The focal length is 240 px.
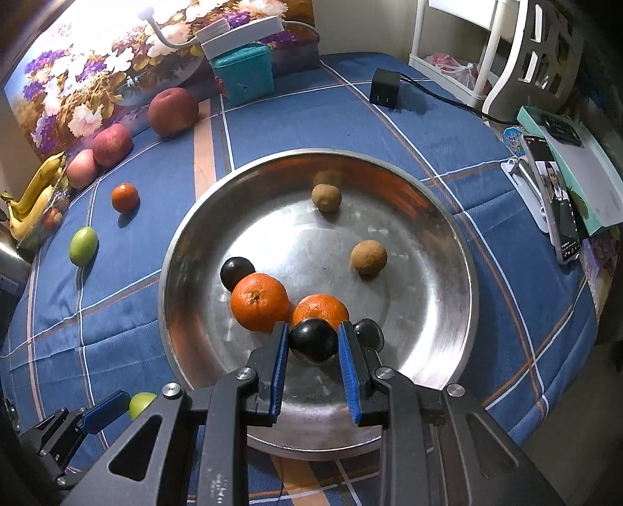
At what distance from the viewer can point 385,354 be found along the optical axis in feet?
0.514

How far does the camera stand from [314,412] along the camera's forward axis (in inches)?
5.63

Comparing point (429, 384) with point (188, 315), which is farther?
point (188, 315)

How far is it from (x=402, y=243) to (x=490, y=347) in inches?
4.69

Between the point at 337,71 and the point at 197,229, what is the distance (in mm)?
363

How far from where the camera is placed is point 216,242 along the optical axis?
189mm

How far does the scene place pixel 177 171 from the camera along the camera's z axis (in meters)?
0.237

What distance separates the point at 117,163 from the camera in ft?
0.868

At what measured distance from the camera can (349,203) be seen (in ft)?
0.661

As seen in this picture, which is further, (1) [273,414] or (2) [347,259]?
(2) [347,259]

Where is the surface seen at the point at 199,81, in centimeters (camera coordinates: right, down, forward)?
(-18.4, -30.9, 27.2)

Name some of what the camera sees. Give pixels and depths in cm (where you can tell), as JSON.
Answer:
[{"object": "teal box", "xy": [243, 74], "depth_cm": 23.8}, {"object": "dark plum", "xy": [313, 339], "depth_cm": 10.8}, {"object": "stand", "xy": [529, 200]}, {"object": "black charger", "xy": [384, 93], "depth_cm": 24.1}, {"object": "steel plate", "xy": [428, 369], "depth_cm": 13.7}]

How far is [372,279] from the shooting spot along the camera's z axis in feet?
0.585

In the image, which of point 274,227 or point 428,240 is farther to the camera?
point 274,227

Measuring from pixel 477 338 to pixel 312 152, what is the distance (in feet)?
0.683

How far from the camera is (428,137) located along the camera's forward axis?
0.236m

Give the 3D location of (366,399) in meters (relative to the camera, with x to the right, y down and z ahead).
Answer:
(0.019, 0.044, 0.069)

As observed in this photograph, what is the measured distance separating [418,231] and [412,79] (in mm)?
314
